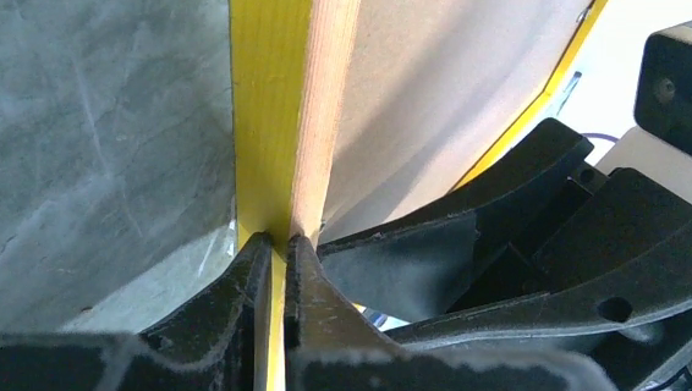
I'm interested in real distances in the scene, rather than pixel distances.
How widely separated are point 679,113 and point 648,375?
9.7cm

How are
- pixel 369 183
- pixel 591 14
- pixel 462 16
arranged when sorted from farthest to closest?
1. pixel 591 14
2. pixel 369 183
3. pixel 462 16

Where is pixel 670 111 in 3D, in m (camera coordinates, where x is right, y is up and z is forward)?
(0.120, 0.031, 0.205)

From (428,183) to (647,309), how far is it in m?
0.17

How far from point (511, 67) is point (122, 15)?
25.8 cm

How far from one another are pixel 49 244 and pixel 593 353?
0.535 feet

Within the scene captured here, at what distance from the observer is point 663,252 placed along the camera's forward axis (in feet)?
0.55

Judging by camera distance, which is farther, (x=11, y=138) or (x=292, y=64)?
(x=292, y=64)

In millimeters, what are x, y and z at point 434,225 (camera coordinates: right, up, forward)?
(32, -11, 198)

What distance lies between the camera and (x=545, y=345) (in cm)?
16.5

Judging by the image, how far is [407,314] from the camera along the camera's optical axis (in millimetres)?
217

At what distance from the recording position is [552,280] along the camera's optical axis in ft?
0.65

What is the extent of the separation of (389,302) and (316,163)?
9.9 centimetres

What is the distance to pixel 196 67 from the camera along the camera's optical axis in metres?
0.10

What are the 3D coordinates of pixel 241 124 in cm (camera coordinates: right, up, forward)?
(-2.5, 1.7, 12.2)

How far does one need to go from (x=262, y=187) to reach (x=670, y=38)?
0.520 feet

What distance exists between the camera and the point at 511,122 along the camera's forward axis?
0.40 meters

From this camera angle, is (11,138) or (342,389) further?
(11,138)

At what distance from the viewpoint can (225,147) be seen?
0.13 m

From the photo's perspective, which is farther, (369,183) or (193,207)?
(369,183)

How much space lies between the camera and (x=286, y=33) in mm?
97

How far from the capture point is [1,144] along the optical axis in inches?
2.94

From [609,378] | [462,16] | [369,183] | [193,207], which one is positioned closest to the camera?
[193,207]
